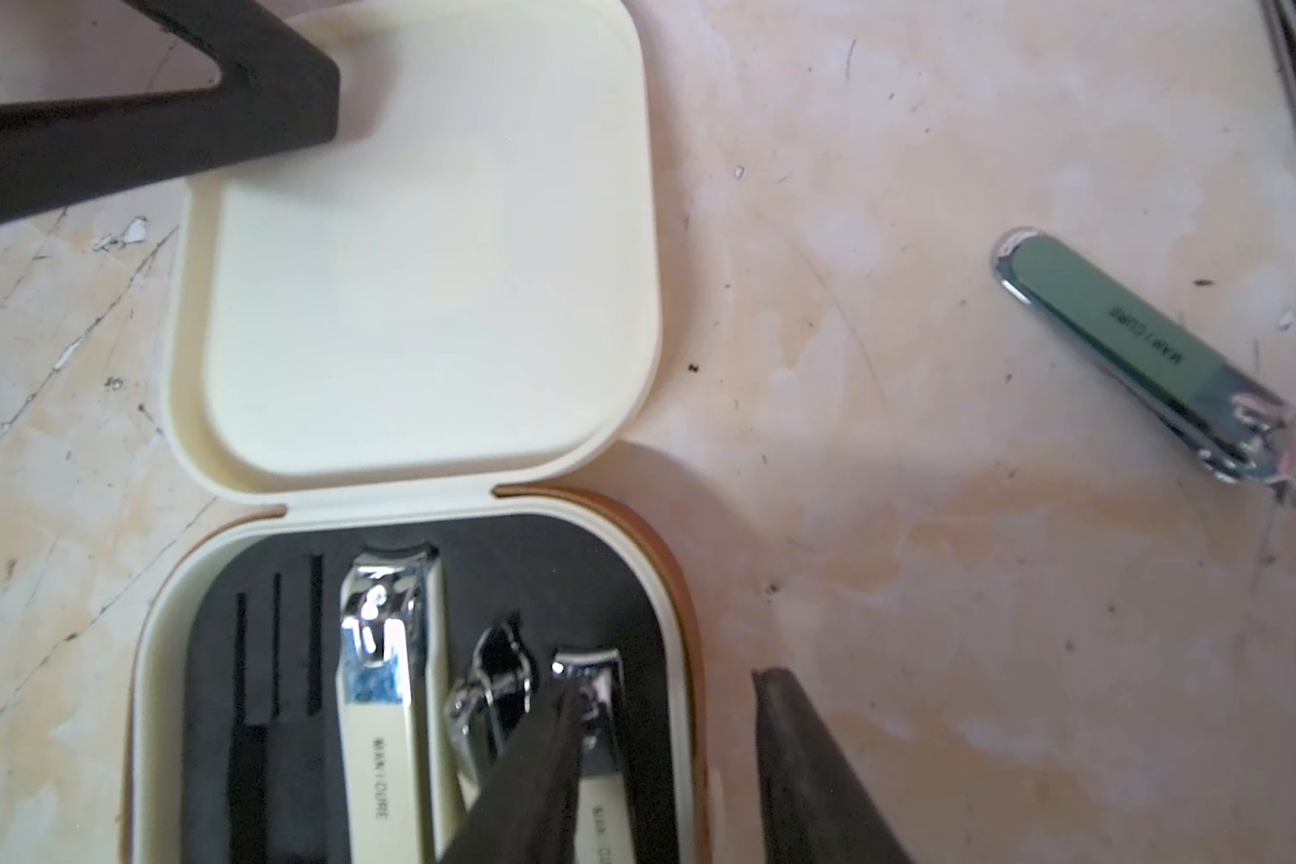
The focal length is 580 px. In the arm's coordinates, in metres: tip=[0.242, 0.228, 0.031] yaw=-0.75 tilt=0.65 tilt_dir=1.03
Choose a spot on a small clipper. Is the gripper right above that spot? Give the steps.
Small clipper: at (606, 817)
Going straight down, the gripper lands at: (668, 710)
Gap right in the image ≈ -0.011 m
Gap up in the image ≈ -0.017 m
Image right, in the arm's axes = (cos(yaw), sin(yaw)) = (cos(-0.75), sin(-0.75)) = (0.732, -0.682)
Image up, in the arm's axes = (-sin(yaw), cos(yaw)) = (0.682, 0.732)
Move = gap right × image right + gap up × image up = -0.011 × (0.732, -0.682) + (-0.017) × (0.682, 0.732) = (-0.020, -0.005) m
New position = tip + move = (0.242, 0.228) + (-0.020, -0.005) = (0.222, 0.223) m
Length of the move = √((-0.020)² + (-0.005)²) = 0.021 m
Lined up (within 0.02 m)? 0.021 ≥ 0.02, so no
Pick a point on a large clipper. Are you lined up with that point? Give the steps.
Large clipper: at (386, 691)
Going straight down, the gripper lands at: (668, 710)
Gap right in the image ≈ -0.052 m
Gap up in the image ≈ 0.001 m
Image right, in the arm's axes = (cos(yaw), sin(yaw)) = (cos(-0.75), sin(-0.75)) = (0.732, -0.682)
Image up, in the arm's axes = (-sin(yaw), cos(yaw)) = (0.682, 0.732)
Move = gap right × image right + gap up × image up = -0.052 × (0.732, -0.682) + 0.001 × (0.682, 0.732) = (-0.037, 0.036) m
New position = tip + move = (0.242, 0.228) + (-0.037, 0.036) = (0.205, 0.264) m
Length of the move = √((-0.037)² + 0.036²) = 0.052 m
Lined up (within 0.02 m)? 0.052 ≥ 0.02, so no
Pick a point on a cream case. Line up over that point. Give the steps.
Cream case: at (152, 691)
Going straight down, the gripper lands at: (668, 710)
Gap right in the image ≈ -0.103 m
Gap up in the image ≈ -0.002 m
Image right, in the arm's axes = (cos(yaw), sin(yaw)) = (cos(-0.75), sin(-0.75)) = (0.732, -0.682)
Image up, in the arm's axes = (-sin(yaw), cos(yaw)) = (0.682, 0.732)
Move = gap right × image right + gap up × image up = -0.103 × (0.732, -0.682) + (-0.002) × (0.682, 0.732) = (-0.077, 0.069) m
New position = tip + move = (0.242, 0.228) + (-0.077, 0.069) = (0.165, 0.297) m
Length of the move = √((-0.077)² + 0.069²) = 0.103 m
Already lined up (within 0.02 m)? 0.103 ≥ 0.02, so no
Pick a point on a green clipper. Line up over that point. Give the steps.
Green clipper: at (1149, 350)
Going straight down, the gripper lands at: (668, 710)
Gap right in the image ≈ 0.087 m
Gap up in the image ≈ 0.059 m
Image right, in the arm's axes = (cos(yaw), sin(yaw)) = (cos(-0.75), sin(-0.75)) = (0.732, -0.682)
Image up, in the arm's axes = (-sin(yaw), cos(yaw)) = (0.682, 0.732)
Move = gap right × image right + gap up × image up = 0.087 × (0.732, -0.682) + 0.059 × (0.682, 0.732) = (0.104, -0.016) m
New position = tip + move = (0.242, 0.228) + (0.104, -0.016) = (0.346, 0.212) m
Length of the move = √(0.104² + (-0.016)²) = 0.105 m
Already lined up (within 0.02 m)? 0.105 ≥ 0.02, so no
